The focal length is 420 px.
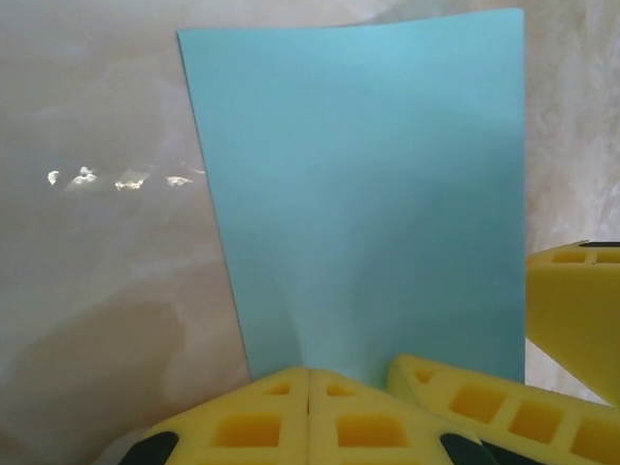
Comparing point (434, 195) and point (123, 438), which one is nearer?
point (123, 438)

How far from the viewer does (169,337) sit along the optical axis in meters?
0.073

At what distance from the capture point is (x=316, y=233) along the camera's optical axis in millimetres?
91

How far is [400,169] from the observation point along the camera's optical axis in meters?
0.102

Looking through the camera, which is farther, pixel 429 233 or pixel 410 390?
pixel 429 233

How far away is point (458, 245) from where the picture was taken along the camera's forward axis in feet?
0.375

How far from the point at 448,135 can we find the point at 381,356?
0.060 metres

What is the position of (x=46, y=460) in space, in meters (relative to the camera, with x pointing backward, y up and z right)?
(-0.062, -0.035, -0.040)

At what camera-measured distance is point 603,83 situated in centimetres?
20.6

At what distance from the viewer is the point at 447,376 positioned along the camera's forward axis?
88 millimetres

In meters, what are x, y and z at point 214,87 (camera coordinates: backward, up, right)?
(-0.071, 0.025, -0.016)

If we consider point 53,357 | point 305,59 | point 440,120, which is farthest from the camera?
point 440,120

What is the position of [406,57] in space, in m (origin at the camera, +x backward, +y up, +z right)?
(-0.099, 0.041, 0.023)

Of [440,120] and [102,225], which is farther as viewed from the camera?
[440,120]

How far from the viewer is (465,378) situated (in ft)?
0.273

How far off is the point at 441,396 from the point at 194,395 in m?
0.048

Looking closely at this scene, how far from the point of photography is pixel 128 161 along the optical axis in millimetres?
64

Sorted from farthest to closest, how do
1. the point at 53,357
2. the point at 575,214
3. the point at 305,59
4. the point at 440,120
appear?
the point at 575,214 > the point at 440,120 > the point at 305,59 > the point at 53,357

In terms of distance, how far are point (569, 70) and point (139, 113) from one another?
0.597 ft

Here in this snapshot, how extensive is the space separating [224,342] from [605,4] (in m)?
0.227

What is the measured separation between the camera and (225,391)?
82 millimetres

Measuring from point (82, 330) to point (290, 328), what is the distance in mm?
42

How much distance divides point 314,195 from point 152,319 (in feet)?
0.133
